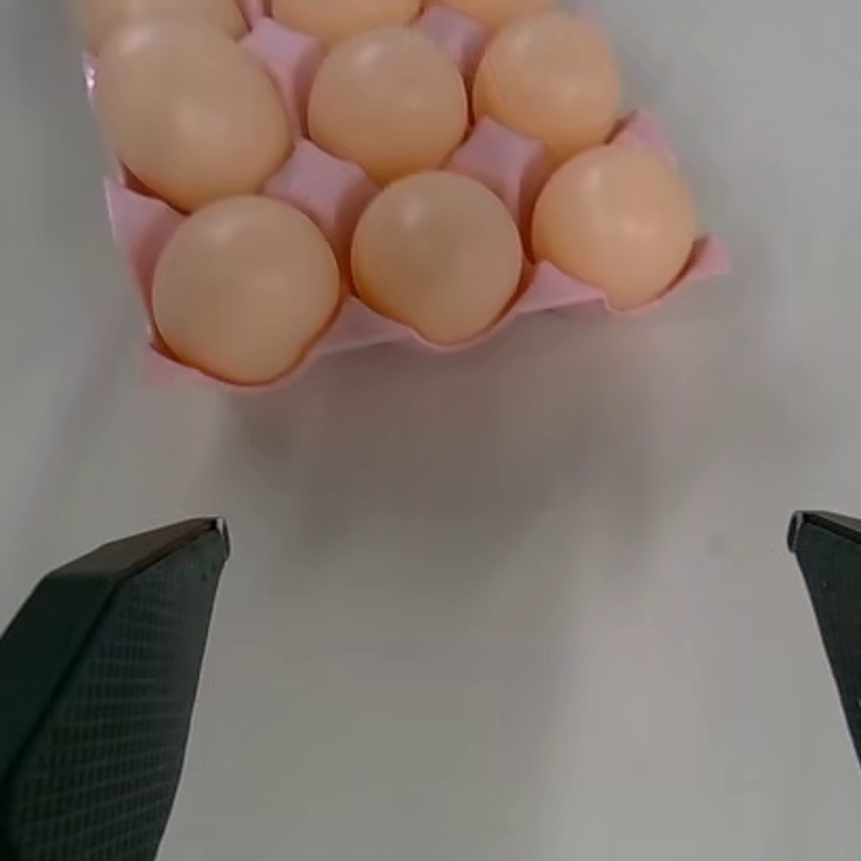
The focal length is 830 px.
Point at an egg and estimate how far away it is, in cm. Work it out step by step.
Location: (435, 257)
Opposite edges: (366, 212), (512, 295)
Apparent span = √((512 − 366)² + (295 − 212)²) = 168 px
Real span ≈ 3.5 cm
Depth = focal length × real span ÷ apparent span = 830 × 3.5 ÷ 168 = 17.3 cm
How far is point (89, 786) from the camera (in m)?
0.07
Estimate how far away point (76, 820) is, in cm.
6.3
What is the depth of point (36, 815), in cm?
5.8
